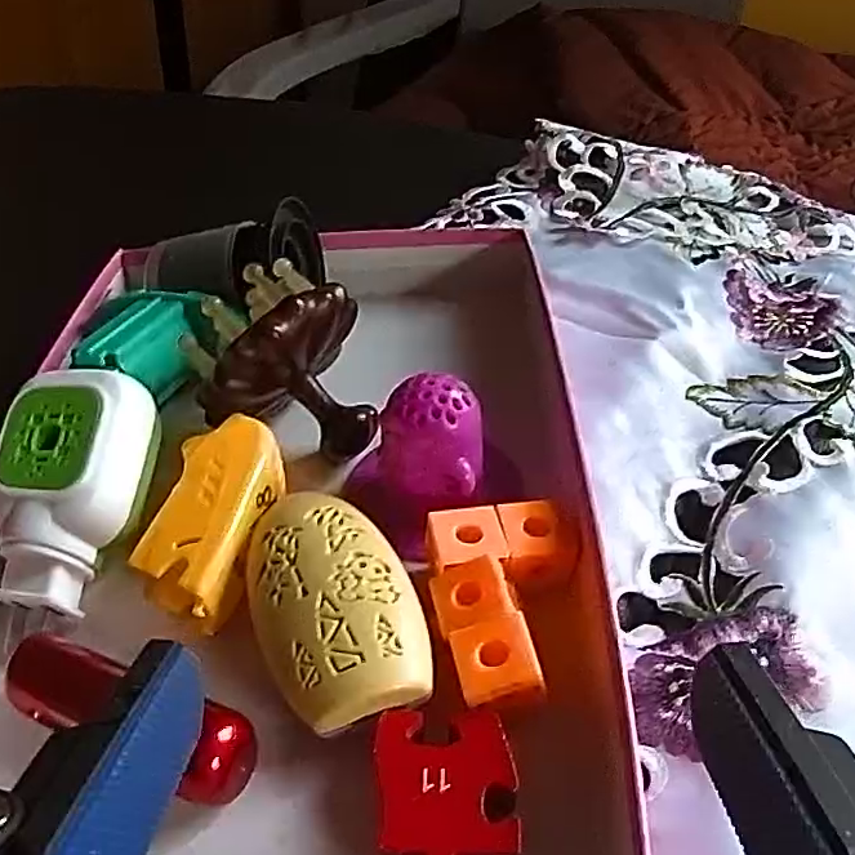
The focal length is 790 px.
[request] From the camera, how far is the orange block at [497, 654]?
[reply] Roughly 19.3 cm
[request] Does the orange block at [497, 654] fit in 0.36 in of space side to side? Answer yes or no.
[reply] No
